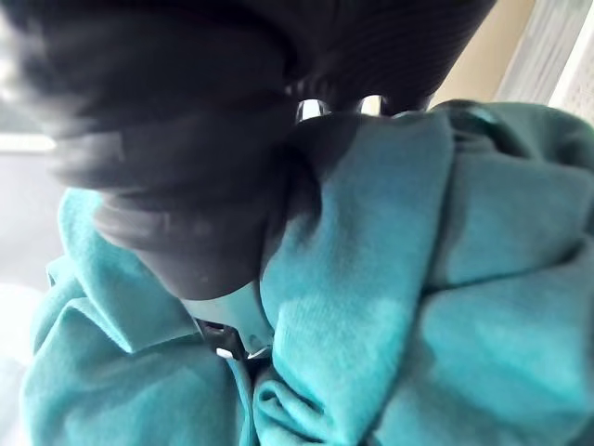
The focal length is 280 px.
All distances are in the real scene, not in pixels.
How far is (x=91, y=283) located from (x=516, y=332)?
0.092 meters

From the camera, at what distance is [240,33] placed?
0.120 ft

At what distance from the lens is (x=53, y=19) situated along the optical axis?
0.030m

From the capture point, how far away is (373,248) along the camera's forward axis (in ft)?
0.178

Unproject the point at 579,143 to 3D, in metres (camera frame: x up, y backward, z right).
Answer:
(0.019, -0.057, 0.060)

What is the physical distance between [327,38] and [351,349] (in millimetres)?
56

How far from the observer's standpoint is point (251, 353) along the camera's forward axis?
0.076m

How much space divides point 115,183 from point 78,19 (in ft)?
0.092

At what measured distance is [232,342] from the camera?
7.3 cm

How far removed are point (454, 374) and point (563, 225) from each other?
3.4 centimetres

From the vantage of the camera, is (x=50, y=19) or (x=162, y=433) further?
(x=162, y=433)

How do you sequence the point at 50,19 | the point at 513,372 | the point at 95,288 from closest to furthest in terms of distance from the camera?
the point at 50,19, the point at 513,372, the point at 95,288

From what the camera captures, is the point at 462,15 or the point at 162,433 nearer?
the point at 462,15

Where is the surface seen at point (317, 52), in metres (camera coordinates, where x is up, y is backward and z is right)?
(0.031, -0.048, 0.005)

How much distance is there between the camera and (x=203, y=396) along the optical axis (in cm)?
8.1

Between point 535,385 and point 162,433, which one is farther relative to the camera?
point 162,433

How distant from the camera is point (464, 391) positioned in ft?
0.178

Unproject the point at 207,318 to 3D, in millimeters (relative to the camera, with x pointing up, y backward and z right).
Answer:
(-21, -68, -20)

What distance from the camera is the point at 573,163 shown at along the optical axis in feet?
0.188

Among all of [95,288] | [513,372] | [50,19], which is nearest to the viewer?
[50,19]

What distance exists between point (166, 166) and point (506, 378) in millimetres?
71

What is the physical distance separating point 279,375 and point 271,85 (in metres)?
0.064

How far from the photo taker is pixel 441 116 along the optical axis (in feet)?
0.172
